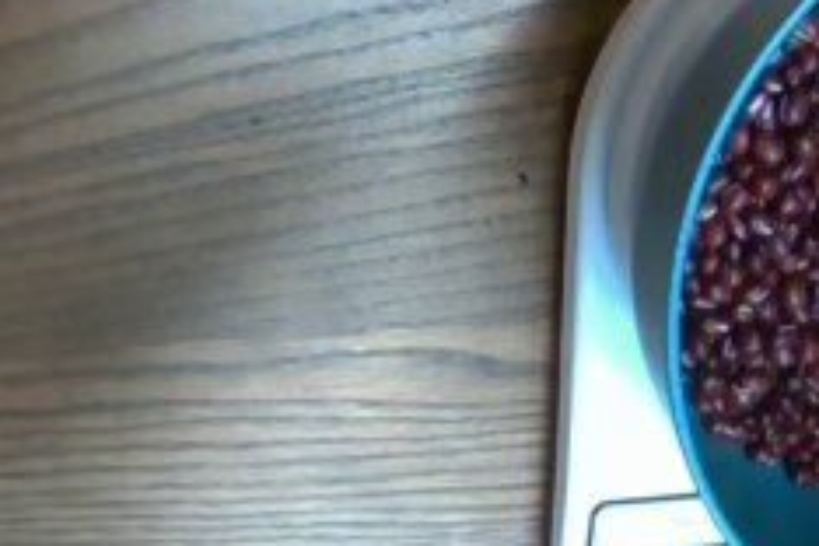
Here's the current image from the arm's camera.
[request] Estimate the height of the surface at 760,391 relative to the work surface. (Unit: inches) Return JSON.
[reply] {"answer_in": 2.2}
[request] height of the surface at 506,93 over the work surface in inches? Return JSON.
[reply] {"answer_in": 0.0}
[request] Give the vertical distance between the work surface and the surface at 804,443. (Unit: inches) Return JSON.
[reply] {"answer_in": 2.0}
